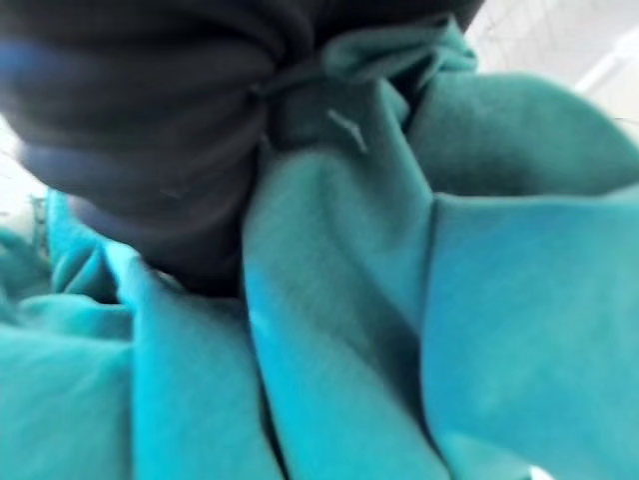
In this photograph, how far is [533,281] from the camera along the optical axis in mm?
56

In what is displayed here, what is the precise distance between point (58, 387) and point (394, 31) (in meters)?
0.098

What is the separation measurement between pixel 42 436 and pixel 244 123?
2.69 inches

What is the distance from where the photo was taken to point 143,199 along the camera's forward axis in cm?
6.2

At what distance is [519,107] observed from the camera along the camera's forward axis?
0.066 metres

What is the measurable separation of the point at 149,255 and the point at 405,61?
0.231ft

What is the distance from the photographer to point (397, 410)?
2.40 inches

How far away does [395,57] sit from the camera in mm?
67

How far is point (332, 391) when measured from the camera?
5.9 centimetres

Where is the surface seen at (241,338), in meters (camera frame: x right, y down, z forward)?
(-0.013, 0.018, 0.067)

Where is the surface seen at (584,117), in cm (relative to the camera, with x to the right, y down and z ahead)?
(5.7, -2.8, 6.3)

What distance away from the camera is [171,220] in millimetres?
65

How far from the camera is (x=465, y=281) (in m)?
0.059

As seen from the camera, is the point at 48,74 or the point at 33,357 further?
the point at 33,357

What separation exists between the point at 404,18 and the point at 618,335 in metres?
0.072

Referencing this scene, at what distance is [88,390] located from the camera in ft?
0.205

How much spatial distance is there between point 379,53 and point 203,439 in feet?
0.272

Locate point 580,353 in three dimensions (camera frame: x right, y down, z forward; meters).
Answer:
(0.049, 0.017, 0.055)

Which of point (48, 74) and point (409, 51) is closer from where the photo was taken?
point (48, 74)
